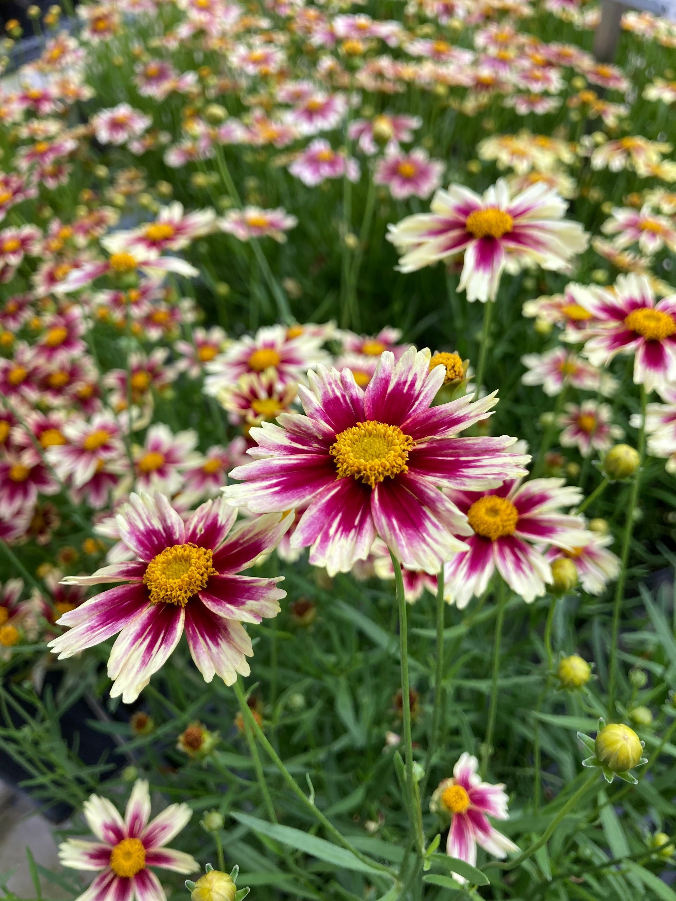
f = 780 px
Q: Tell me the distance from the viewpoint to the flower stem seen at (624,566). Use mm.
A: Looks like 197mm.
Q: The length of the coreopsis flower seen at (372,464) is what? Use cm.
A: That's around 4.9cm.
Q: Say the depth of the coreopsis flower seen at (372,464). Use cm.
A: 13.1cm or so.
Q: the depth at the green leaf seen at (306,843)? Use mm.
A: The camera is 148mm from the green leaf seen at (306,843).
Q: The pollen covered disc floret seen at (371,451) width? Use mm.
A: Probably around 14mm.
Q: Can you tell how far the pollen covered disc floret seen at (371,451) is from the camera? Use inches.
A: Estimated at 5.2in.
